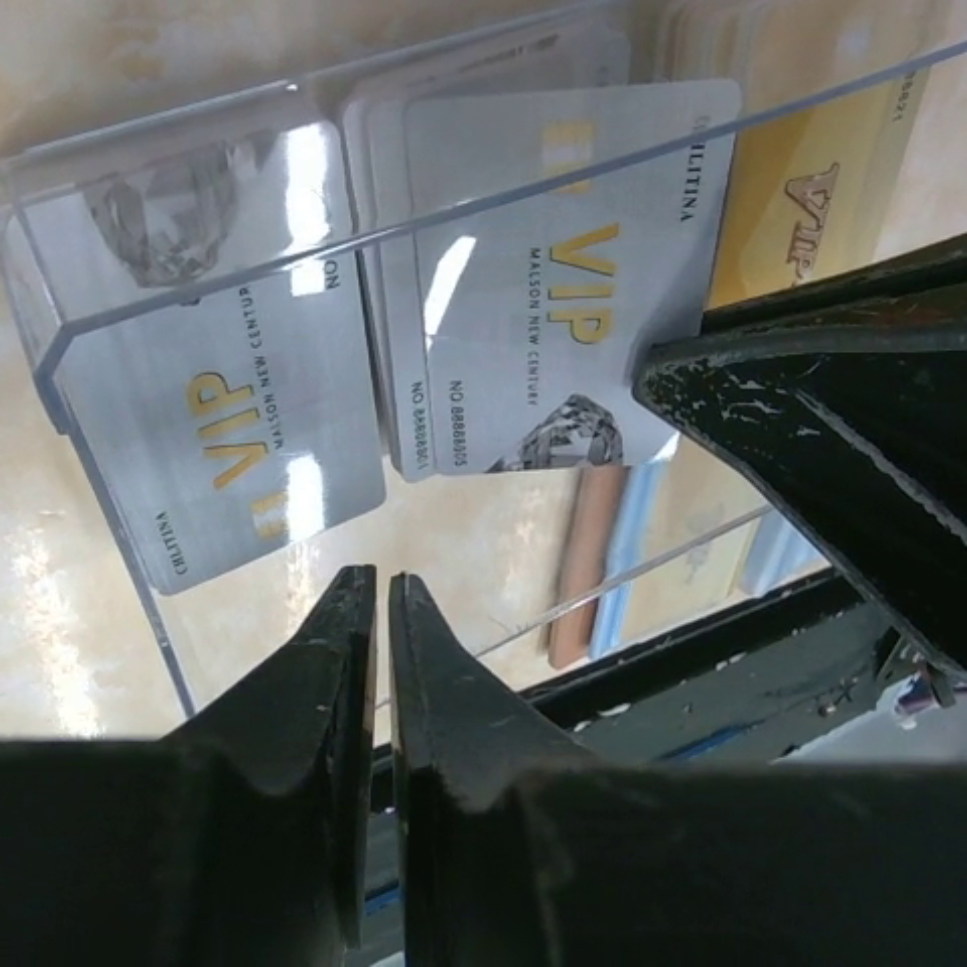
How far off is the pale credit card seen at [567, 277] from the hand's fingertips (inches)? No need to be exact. 3
